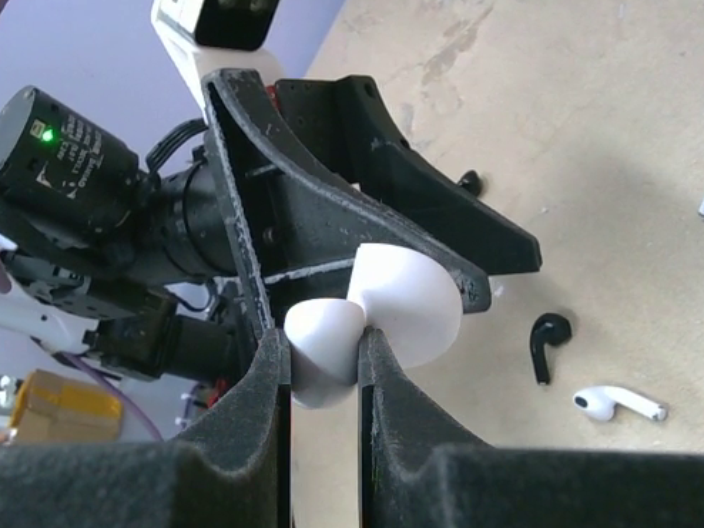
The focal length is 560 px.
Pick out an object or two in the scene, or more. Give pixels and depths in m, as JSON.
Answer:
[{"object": "case", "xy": [405, 302], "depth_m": 0.147}]

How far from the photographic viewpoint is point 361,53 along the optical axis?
0.57 metres

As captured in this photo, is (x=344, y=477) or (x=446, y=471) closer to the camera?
(x=446, y=471)

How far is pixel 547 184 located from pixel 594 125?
0.04 m

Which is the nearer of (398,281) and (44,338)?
(398,281)

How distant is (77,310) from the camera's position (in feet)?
1.06

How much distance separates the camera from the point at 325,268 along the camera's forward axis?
0.650 ft

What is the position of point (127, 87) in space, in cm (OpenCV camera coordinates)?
(-27.6, -21.7, 68.0)

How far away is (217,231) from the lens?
0.25 m

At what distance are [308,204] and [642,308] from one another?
14.4cm

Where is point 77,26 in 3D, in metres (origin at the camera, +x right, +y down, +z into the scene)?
(-0.313, -0.272, 0.630)

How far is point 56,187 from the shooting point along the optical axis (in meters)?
0.23

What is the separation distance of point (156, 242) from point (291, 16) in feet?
1.66

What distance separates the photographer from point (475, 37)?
1.313 feet

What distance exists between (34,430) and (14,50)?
0.54 m

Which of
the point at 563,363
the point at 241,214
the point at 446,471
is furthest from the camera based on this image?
the point at 563,363

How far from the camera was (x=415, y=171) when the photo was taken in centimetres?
24.8

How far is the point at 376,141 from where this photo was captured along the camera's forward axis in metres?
0.25
